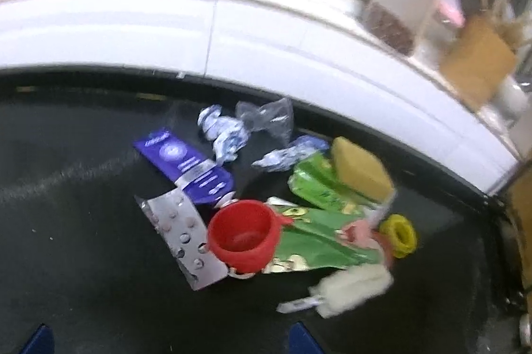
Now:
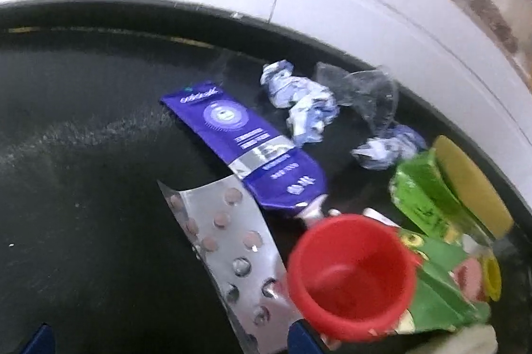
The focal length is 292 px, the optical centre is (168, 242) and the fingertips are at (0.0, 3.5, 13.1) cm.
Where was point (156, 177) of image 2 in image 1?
[133, 192]
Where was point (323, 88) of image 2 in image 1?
[237, 123]
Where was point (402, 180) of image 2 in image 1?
[298, 175]
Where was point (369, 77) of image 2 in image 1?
[273, 107]
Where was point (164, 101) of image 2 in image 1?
[135, 145]
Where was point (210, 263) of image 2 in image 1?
[167, 238]
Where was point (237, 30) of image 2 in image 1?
[182, 86]
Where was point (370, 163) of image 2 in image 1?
[267, 168]
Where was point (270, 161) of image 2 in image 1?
[199, 176]
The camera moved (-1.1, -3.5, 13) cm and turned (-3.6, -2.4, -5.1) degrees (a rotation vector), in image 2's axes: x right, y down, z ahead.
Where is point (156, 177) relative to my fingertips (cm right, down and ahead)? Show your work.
Match in image 1: (133, 192)
Lens distortion: small
With the camera's turn undone = (133, 192) rotated by (3.6, 2.4, 5.1) degrees = (150, 171)
Disparity in x = 150 - 156 = -6 px, too small to triangulate
Depth ≈ 18.5 cm
Right of the camera = (x - centre x) · depth / focal length = (156 - 168) · 18.5 / 292 = -0.8 cm
Down from the camera = (y - centre y) · depth / focal length = (177 - 242) · 18.5 / 292 = -4.1 cm
From the fingertips = (right, down, depth) - fingertips = (-0.8, -4.1, 18.5) - (0.0, 3.5, 13.1) = (-0.8, -7.6, 5.4) cm
Would closing now pinch that exact spot? no
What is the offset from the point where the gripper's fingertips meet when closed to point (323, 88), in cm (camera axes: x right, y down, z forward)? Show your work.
Match in image 1: (237, 123)
Lens distortion: too large to triangulate
Depth ≈ 18.6 cm
Right of the camera ≈ 12.5 cm
Down from the camera ≈ -12.4 cm
From the fingertips = (right, down, depth) - fingertips = (12.5, -12.4, 18.6) - (0.0, 3.5, 13.1) = (12.5, -15.9, 5.5) cm
Would closing now pinch that exact spot? no
